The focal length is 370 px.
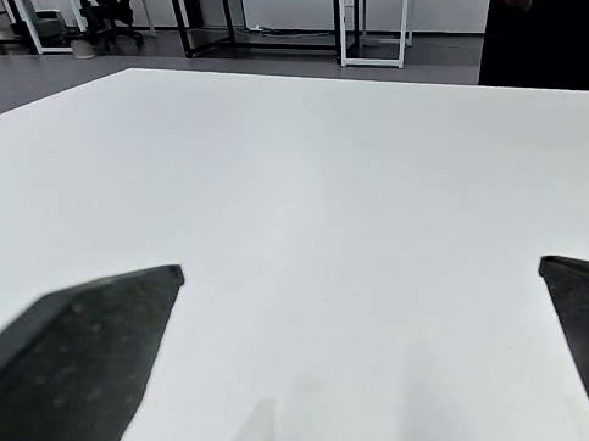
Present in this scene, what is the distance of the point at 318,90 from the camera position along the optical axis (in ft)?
1.630

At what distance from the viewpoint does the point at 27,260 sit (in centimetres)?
22.4

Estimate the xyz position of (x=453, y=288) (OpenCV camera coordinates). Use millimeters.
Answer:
(79, 34, 174)

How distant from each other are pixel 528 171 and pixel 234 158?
0.237m

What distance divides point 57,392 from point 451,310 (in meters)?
0.151

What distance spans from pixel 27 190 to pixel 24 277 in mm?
114

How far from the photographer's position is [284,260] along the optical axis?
0.204 metres

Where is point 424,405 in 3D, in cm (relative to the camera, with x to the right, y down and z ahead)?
(4.7, 6.7, 12.3)

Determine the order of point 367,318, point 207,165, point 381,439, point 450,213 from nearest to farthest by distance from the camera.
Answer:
point 381,439 < point 367,318 < point 450,213 < point 207,165

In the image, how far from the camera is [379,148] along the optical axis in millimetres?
327

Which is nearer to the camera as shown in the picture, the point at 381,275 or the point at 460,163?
the point at 381,275

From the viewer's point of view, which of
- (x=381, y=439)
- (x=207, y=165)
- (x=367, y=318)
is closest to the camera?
(x=381, y=439)

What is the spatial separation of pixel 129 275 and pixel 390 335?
0.111 metres

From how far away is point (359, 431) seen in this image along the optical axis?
11.7cm

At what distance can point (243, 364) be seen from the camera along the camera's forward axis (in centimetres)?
14.7

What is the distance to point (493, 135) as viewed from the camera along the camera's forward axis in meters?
0.335

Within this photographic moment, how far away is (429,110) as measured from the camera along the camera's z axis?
0.401 meters

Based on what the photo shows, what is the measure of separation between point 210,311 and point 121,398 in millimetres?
104

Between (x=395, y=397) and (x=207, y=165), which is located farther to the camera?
(x=207, y=165)

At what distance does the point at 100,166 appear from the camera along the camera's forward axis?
12.95 inches

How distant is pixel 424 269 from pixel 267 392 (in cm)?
10.3

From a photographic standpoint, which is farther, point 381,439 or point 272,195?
point 272,195

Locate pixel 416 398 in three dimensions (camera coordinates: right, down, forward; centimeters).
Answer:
(4.5, 6.5, 12.6)
